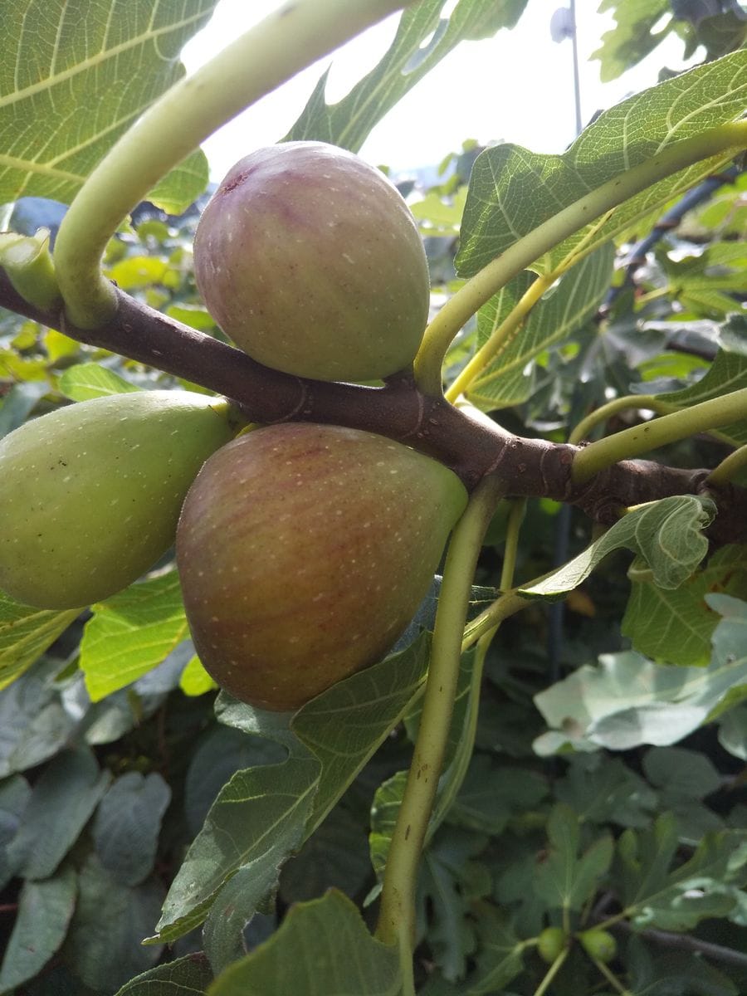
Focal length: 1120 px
From the look of it, the fig stem near (432, 726) is 204 mm from the camera.
